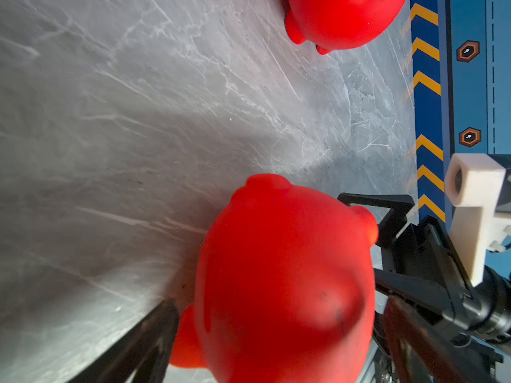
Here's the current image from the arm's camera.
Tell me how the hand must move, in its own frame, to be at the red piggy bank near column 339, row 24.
right by 4.7 centimetres, up by 12.1 centimetres, forward by 15.3 centimetres

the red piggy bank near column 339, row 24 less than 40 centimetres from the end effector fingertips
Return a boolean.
true

